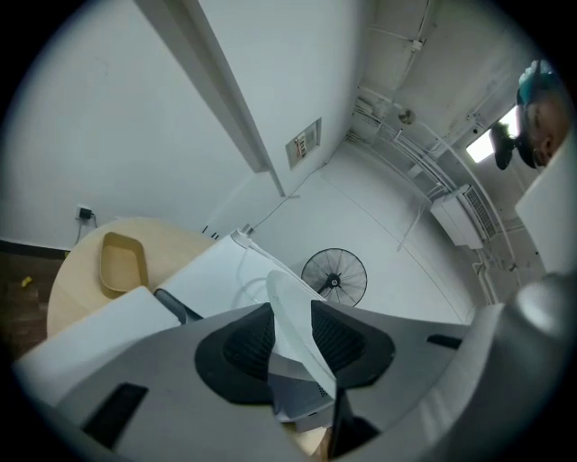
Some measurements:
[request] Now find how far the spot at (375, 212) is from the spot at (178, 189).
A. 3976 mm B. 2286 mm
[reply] B
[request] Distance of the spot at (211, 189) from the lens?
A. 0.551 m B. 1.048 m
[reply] B
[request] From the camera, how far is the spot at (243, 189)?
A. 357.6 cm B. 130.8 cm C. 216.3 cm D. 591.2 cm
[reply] B
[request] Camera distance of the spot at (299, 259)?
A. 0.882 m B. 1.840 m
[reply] B
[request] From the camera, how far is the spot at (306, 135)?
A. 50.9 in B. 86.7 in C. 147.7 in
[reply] A
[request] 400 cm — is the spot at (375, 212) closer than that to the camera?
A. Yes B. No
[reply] A
